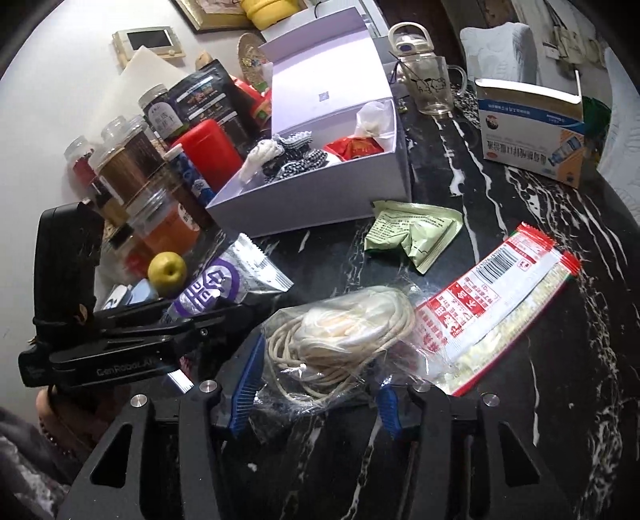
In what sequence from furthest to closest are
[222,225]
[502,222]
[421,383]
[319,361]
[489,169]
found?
1. [222,225]
2. [489,169]
3. [502,222]
4. [319,361]
5. [421,383]

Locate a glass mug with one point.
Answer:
[431, 88]

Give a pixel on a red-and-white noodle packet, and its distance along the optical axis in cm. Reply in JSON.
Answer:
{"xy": [491, 300], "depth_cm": 11.1}

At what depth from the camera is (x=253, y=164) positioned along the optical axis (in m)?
0.291

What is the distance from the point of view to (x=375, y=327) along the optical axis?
0.327ft

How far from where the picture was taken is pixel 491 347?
0.097 meters

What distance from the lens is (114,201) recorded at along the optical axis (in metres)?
0.327

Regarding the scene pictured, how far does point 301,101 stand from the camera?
361 millimetres

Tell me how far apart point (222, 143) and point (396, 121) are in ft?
0.936

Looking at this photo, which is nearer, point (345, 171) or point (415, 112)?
point (345, 171)

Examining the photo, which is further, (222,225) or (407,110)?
(407,110)

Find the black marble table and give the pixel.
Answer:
[540, 400]

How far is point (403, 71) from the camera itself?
30.6cm

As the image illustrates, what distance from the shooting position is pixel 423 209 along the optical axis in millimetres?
176

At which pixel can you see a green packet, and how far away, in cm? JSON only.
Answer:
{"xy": [411, 235], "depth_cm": 16.3}

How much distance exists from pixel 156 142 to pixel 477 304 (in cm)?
44.2

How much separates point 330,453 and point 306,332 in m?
0.070

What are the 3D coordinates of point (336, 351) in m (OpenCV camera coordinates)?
(0.009, 0.033, 0.099)

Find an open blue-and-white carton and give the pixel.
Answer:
[531,132]

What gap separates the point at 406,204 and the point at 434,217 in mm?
31

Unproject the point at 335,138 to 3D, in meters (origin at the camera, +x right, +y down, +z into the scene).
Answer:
(0.034, -0.225, 0.368)

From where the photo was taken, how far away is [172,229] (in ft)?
0.986
